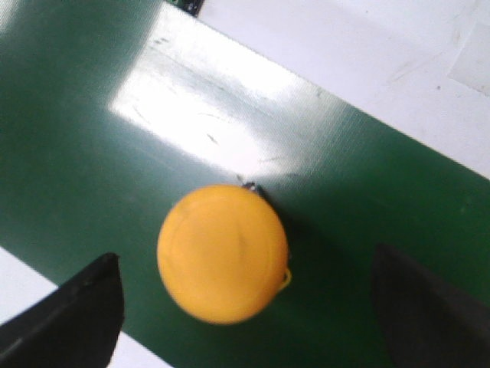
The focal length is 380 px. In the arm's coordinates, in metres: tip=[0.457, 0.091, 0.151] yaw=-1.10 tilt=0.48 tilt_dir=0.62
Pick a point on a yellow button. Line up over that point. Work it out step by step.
Yellow button: pixel (222, 253)
Going straight down, the gripper lands at: (252, 278)
Gap right in the image: about -0.008 m
Gap up in the image: about 0.009 m
Image right, in the arm's axes = (cos(yaw), sin(yaw)) = (cos(-1.10), sin(-1.10)) = (0.454, -0.891)
Image up, in the arm's axes = (-sin(yaw), cos(yaw)) = (0.891, 0.454)
Move = gap right * image right + gap up * image up = -0.008 * (0.454, -0.891) + 0.009 * (0.891, 0.454) = (0.004, 0.011) m
Goal = tip + move = (0.457, 0.091) + (0.004, 0.011) = (0.461, 0.102) m
Distance to move = sqrt(0.004^2 + 0.011^2) = 0.012 m
Lined up before the move (within 0.02 m)? 0.012 < 0.02, so yes
